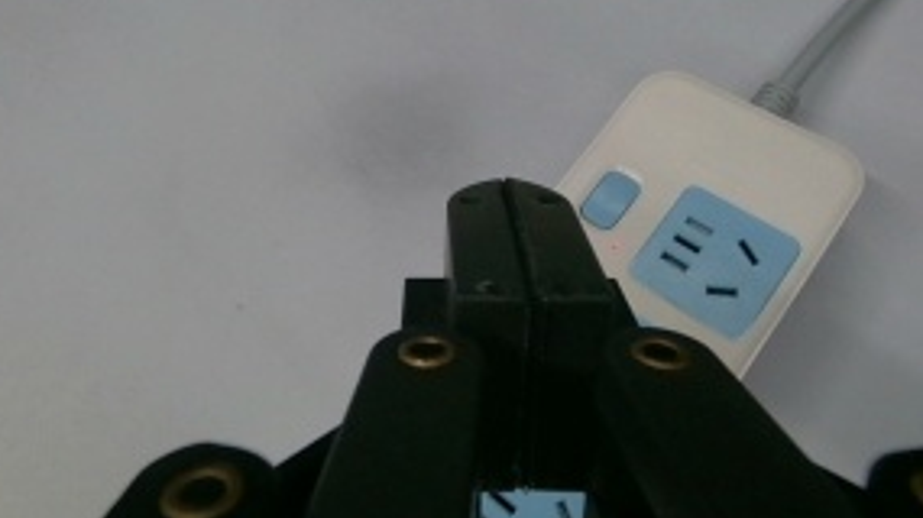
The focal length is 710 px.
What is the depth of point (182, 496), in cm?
5.6
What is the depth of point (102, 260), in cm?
26.9
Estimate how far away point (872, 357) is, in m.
0.20
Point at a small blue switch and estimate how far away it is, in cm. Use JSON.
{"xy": [613, 192], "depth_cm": 20.4}
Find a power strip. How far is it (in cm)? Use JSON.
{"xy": [710, 189], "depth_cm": 19.8}
